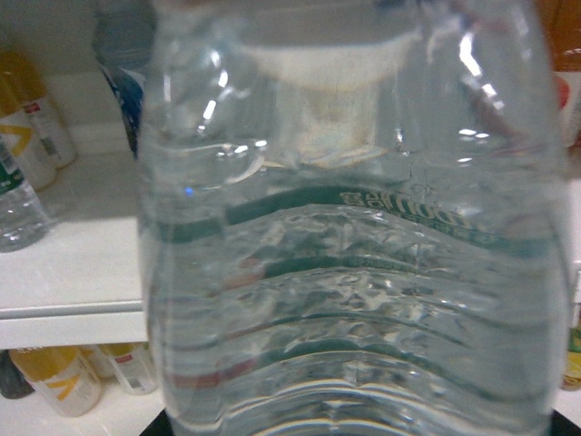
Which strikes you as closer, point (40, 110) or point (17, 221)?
point (17, 221)

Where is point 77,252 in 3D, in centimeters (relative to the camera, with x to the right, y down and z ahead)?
(-23.1, 2.8, 37.8)

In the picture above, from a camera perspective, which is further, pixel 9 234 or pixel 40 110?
pixel 40 110

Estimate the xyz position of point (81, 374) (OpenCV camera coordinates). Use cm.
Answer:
(-30.8, 21.2, 51.2)

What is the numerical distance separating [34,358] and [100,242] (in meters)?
0.207

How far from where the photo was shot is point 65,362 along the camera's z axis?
1.601 ft

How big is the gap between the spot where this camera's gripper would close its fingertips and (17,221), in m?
0.398

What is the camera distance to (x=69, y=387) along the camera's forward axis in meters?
0.500

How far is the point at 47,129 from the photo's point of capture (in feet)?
1.698

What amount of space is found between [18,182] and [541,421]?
47.3cm

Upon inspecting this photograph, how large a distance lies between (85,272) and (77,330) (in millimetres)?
64

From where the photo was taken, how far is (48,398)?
496 millimetres

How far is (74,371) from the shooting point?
0.501m

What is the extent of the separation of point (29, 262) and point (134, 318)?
0.163m

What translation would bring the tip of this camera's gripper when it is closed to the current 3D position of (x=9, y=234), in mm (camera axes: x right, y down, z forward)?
(-304, -15, 267)

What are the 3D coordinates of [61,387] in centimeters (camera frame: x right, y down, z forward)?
(-32.3, 22.0, 49.1)

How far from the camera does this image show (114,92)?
1.341 feet

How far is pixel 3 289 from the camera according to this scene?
340 millimetres

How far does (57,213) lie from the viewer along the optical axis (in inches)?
17.59

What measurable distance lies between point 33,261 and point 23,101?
0.257 metres

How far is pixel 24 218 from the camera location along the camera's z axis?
0.372m

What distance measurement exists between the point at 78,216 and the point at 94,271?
12.4cm

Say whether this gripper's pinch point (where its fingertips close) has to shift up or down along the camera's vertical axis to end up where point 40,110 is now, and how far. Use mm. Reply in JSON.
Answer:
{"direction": "up", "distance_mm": 188}
